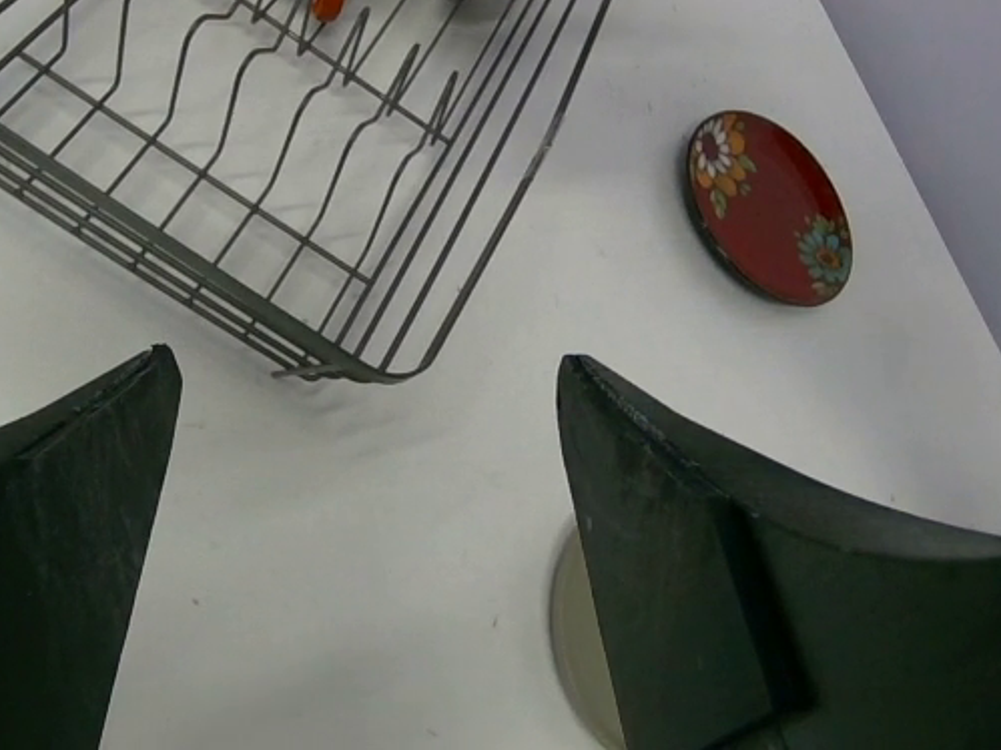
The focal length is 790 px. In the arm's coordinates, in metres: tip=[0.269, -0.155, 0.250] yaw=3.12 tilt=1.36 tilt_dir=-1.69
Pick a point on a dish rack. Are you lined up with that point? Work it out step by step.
Dish rack: at (99, 47)
Going straight down, the gripper lands at: (159, 527)
Error right in the image ~ -0.068 m
Error up in the image ~ 0.241 m
Image right, in the arm's axes = (cos(yaw), sin(yaw)) = (cos(3.12), sin(3.12)) = (-1.000, 0.022)
Image up, in the arm's axes = (-sin(yaw), cos(yaw)) = (-0.022, -1.000)
Move = error right * image right + error up * image up = -0.068 * (-1.000, 0.022) + 0.241 * (-0.022, -1.000) = (0.063, -0.242) m
Goal = tip + move = (0.269, -0.155) + (0.063, -0.242) = (0.332, -0.397) m
Distance to move = sqrt(0.063**2 + (-0.242)**2) = 0.250 m
Lined up (within 0.02 m)? 0.250 >= 0.02, so no
